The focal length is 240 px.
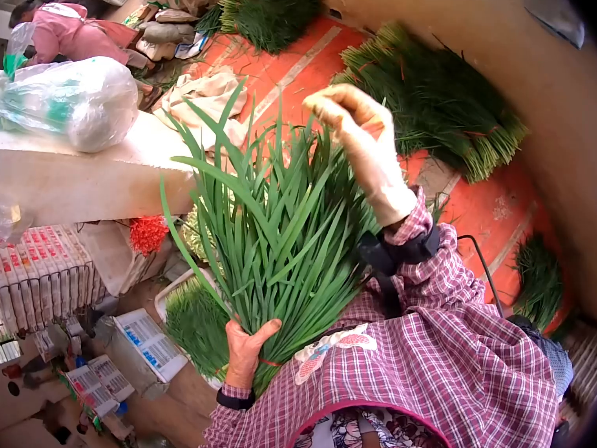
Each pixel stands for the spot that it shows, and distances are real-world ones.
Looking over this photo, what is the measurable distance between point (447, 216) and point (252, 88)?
1.353 m

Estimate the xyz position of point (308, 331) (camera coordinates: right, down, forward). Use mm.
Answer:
(19, 172, 362)

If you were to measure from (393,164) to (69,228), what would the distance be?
2.253 metres

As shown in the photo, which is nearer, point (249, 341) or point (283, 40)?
point (249, 341)

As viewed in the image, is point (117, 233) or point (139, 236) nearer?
point (139, 236)

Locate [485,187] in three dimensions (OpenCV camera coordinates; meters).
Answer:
(1.102, -0.205, 1.082)

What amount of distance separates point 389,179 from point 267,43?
145.9 centimetres

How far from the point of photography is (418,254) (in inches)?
9.91

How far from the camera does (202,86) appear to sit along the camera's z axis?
1183mm

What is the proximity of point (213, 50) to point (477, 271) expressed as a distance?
7.465ft

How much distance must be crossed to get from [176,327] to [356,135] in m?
1.281

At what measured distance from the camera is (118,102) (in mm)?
456

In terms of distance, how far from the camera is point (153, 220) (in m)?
0.922

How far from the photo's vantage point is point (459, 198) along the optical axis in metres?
1.114

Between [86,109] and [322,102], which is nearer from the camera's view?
[322,102]

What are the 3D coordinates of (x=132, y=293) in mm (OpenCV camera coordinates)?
(-1411, 610, 1644)

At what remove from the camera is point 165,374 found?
4.196 ft

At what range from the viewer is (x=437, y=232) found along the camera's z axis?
253mm

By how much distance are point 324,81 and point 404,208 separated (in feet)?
4.461

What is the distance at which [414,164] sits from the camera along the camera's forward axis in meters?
1.133

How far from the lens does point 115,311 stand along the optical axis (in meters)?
1.846

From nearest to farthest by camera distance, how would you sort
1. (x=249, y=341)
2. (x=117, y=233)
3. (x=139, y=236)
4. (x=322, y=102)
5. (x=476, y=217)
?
(x=322, y=102) → (x=249, y=341) → (x=139, y=236) → (x=476, y=217) → (x=117, y=233)

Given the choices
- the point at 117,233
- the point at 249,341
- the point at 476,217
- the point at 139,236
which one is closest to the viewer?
the point at 249,341
